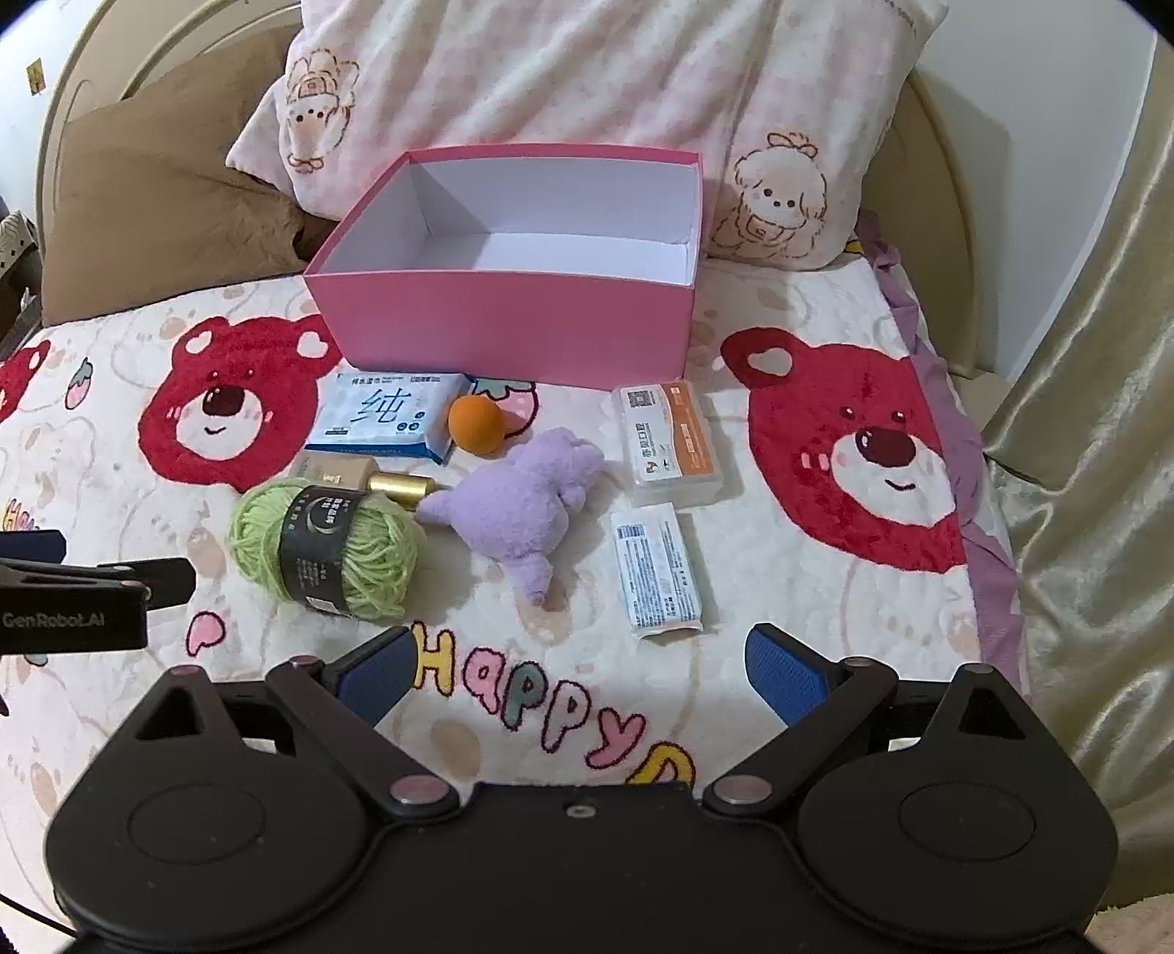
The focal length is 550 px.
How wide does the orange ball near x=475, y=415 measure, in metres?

about 0.040 metres

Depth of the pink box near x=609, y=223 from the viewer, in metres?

about 0.481 metres

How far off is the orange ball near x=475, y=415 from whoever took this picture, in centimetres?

about 36.5 centimetres

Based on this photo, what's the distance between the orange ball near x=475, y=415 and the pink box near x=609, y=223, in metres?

about 0.264 metres

